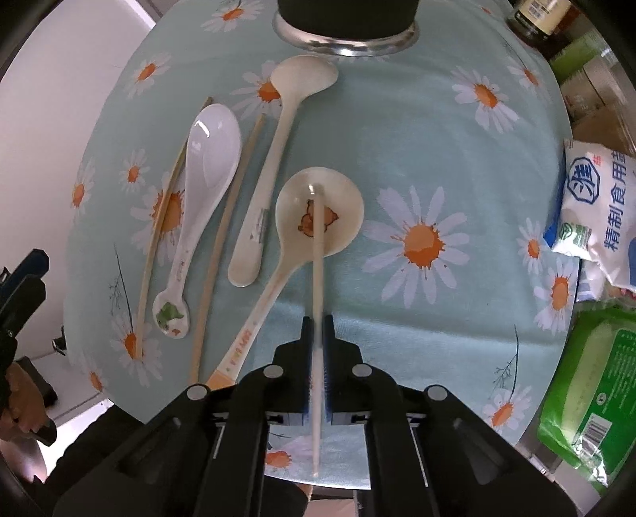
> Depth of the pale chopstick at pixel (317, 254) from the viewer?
12.0 cm
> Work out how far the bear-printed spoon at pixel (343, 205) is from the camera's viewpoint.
11.4 cm
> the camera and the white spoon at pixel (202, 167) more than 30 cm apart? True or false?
false
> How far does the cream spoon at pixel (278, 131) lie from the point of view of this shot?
12.3 cm
